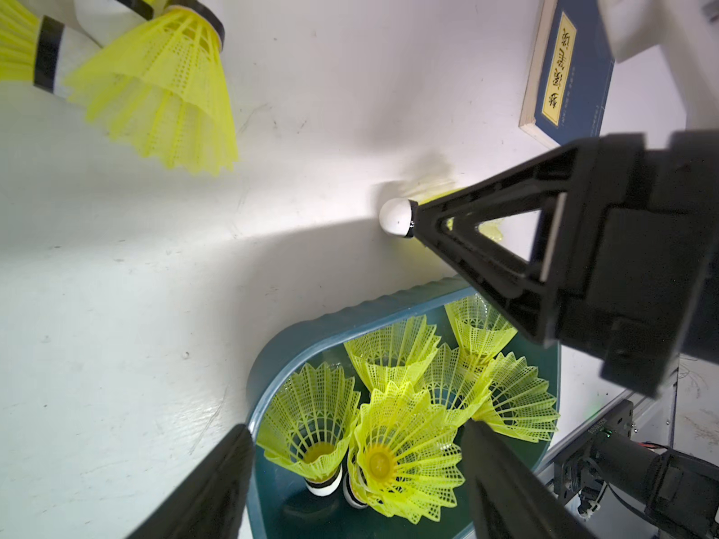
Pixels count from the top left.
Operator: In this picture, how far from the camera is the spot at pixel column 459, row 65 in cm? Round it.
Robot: 24
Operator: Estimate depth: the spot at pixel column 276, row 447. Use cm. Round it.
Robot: 17
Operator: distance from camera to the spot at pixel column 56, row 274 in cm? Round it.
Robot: 14
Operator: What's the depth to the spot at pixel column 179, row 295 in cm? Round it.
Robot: 17
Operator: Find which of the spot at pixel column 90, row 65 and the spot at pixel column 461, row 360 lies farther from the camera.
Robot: spot at pixel column 461, row 360
